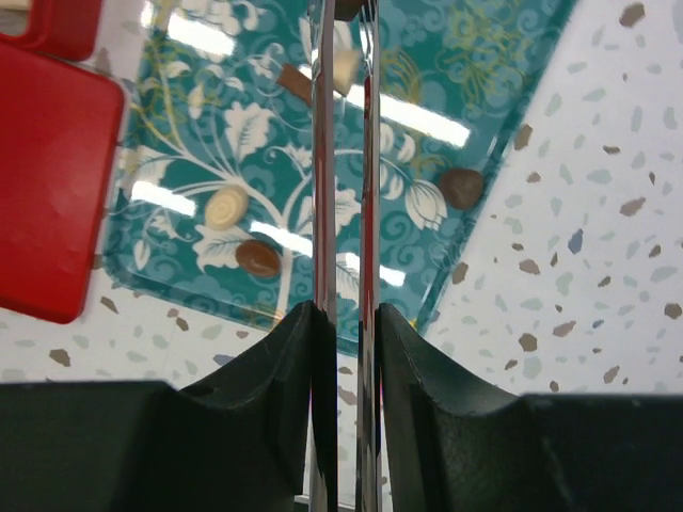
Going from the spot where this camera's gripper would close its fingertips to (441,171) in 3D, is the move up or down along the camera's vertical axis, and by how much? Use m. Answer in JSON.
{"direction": "up", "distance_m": 0.089}

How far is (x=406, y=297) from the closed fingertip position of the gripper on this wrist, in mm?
216

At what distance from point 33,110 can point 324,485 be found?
34.1 centimetres

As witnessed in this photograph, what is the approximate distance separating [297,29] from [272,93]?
46 millimetres

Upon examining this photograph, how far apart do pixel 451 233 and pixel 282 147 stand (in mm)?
151

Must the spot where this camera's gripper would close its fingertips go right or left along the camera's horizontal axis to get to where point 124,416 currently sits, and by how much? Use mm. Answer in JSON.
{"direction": "left", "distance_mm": 16}

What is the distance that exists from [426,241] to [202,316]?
20.0 centimetres

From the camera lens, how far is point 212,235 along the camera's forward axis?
1.095ft

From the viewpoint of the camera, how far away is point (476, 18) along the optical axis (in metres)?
0.296

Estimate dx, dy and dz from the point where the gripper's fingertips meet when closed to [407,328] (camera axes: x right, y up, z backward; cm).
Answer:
(1.7, 0.0, 3.3)

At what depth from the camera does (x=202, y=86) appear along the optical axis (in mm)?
300

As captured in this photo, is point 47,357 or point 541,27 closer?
point 541,27

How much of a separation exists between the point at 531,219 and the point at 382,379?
0.914 feet

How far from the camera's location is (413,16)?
29.3 centimetres

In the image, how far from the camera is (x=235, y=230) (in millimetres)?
333

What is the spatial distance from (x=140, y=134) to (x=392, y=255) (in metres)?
0.212

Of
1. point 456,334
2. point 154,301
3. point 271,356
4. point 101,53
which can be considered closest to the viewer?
point 271,356

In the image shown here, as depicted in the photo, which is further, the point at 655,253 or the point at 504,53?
the point at 655,253

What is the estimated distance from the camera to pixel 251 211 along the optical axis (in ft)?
1.080

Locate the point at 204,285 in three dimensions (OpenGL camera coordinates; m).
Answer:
(-0.120, -0.019, -0.346)

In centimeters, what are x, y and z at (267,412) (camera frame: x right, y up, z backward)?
(-1.3, -2.3, -6.3)

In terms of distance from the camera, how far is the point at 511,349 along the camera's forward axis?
1.264 ft

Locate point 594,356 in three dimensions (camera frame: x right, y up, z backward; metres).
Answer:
(0.231, -0.089, -0.393)

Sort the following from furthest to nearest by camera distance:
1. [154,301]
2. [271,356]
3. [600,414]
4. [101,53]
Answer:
[154,301] > [101,53] > [271,356] > [600,414]

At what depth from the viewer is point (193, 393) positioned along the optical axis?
0.227 feet

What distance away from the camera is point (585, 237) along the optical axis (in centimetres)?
35.6

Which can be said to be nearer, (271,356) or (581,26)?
(271,356)
